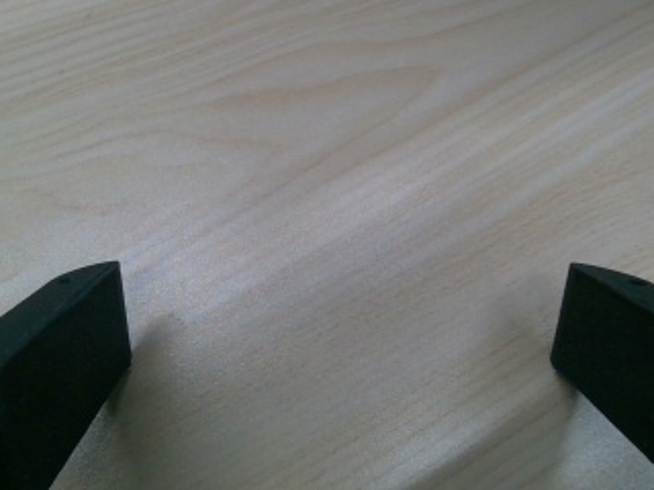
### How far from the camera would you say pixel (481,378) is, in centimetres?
12.9

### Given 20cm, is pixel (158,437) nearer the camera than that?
Yes.

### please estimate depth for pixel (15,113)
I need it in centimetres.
16.1

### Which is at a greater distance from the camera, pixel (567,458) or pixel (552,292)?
pixel (552,292)

